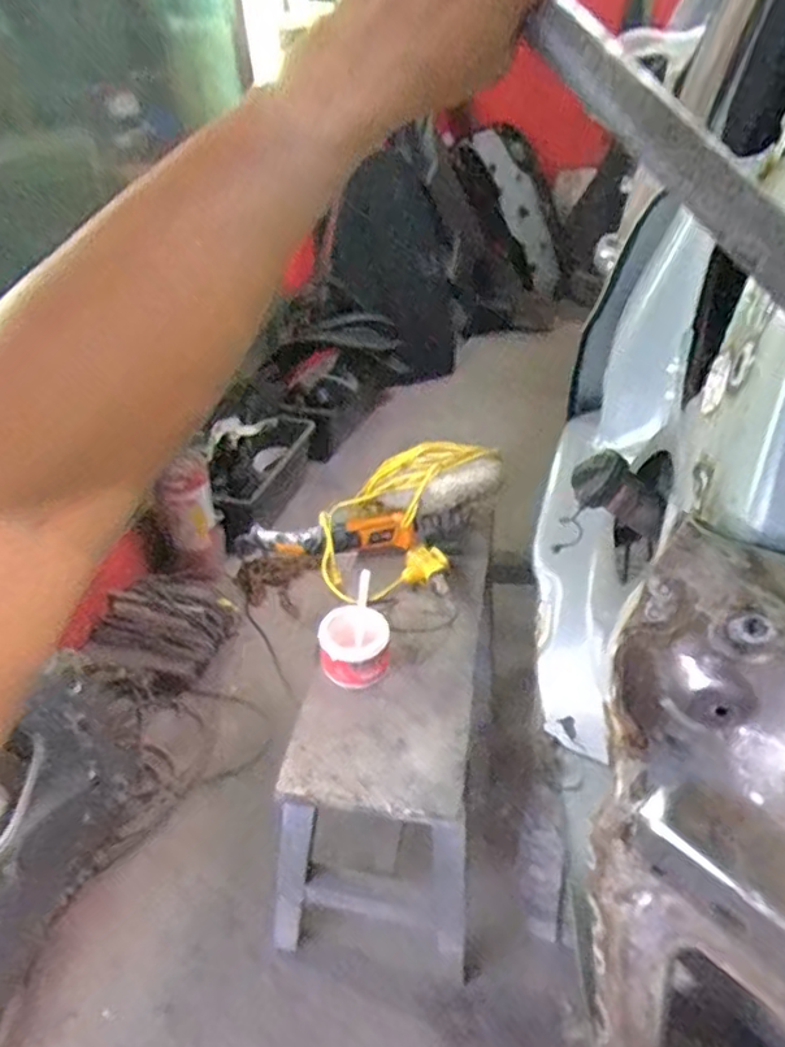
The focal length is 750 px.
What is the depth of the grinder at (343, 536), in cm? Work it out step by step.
Edge pixels: (238, 540), (413, 529)
Physical size ≈ 33.4 cm
Apparent size = √((413 - 238)² + (540 - 529)²) = 175 px
Distance from the camera = focal length × physical size / apparent size = 750 × 33.4 / 175 = 143.1 cm
